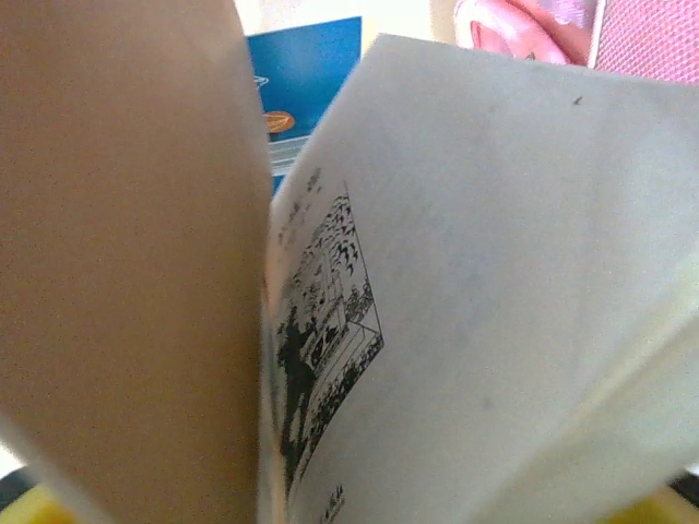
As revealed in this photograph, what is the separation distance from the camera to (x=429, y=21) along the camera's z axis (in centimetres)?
49.5

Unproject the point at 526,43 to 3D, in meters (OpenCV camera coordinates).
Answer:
(0.107, -0.129, 0.252)

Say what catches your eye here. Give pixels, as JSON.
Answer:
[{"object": "splayed white page", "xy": [481, 306]}, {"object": "brown cover", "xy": [132, 273]}]

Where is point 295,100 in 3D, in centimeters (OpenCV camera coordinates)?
(-7.2, -22.6, 60.5)

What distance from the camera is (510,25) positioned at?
270 millimetres

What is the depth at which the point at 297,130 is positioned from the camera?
0.680 metres

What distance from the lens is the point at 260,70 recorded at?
529 mm

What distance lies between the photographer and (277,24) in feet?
1.511

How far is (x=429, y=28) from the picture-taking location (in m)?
0.507

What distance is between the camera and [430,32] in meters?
0.514

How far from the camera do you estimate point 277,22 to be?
457 millimetres
